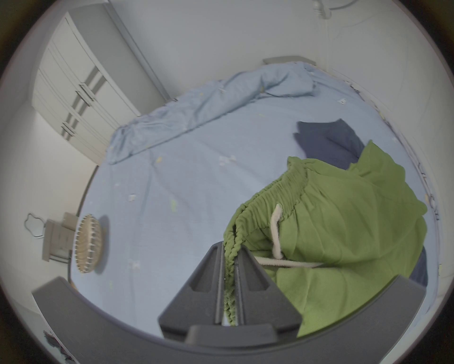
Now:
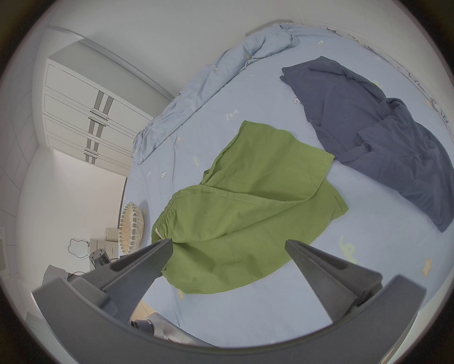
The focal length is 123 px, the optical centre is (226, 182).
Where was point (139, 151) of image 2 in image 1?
[114, 149]
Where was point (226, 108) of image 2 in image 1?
[222, 146]
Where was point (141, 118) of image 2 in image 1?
[128, 111]
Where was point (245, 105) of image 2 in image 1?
[246, 154]
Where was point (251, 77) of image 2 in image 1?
[260, 117]
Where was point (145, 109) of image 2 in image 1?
[135, 102]
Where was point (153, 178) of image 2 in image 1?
[121, 194]
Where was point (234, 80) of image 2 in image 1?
[239, 111]
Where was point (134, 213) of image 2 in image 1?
[93, 233]
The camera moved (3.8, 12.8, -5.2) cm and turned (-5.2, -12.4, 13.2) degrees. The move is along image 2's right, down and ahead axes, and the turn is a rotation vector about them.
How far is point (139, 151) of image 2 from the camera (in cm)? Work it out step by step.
Match in image 1: (114, 149)
Lens distortion: too large to triangulate
Depth ≈ 87.2 cm
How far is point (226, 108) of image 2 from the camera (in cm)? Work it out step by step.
Match in image 1: (222, 146)
Lens distortion: too large to triangulate
Depth ≈ 41.8 cm
